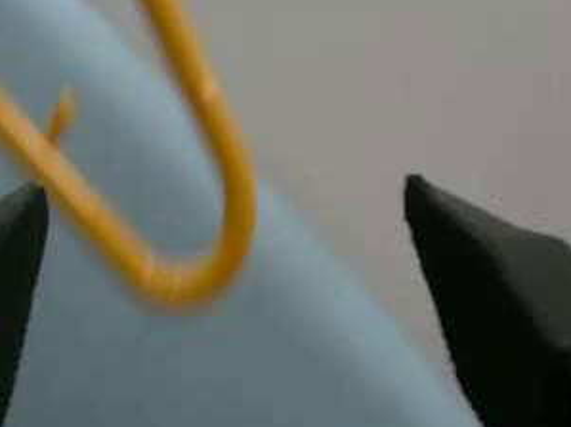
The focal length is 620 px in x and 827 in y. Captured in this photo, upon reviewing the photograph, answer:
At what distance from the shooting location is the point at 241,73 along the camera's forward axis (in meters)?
0.695

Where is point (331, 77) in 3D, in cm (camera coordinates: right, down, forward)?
(4.6, -11.0, 69.3)

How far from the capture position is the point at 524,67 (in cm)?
68.8

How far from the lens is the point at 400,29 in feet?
2.254

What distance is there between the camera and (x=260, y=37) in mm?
691

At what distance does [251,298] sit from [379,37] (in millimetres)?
251

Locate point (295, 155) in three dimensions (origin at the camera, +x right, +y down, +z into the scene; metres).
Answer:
(0.008, -0.048, 0.703)

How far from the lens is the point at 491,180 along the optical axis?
69.6 centimetres

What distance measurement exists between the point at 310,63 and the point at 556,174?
26.6 centimetres

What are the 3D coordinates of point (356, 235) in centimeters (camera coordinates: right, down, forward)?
(7.4, 1.8, 70.6)

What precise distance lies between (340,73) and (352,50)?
0.021 meters

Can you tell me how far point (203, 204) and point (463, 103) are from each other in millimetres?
284

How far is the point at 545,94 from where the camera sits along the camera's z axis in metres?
0.690

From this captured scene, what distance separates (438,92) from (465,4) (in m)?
0.071

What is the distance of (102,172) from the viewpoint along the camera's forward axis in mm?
609

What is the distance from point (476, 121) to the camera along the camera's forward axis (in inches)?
27.25

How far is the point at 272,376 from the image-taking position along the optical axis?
61.2 centimetres
